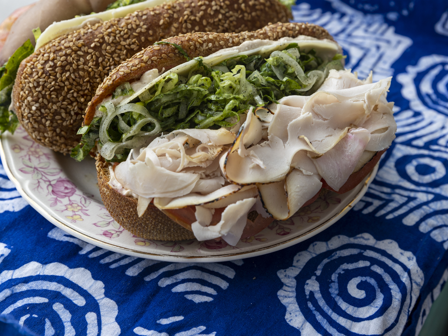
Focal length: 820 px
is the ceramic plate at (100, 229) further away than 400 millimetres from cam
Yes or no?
yes
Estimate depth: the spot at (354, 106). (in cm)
~52.4 centimetres
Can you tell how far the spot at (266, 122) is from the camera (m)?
~0.521 metres
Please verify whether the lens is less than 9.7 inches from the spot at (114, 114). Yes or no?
no
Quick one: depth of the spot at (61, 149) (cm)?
~58.0 centimetres
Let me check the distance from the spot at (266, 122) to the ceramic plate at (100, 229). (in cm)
~12.5 centimetres
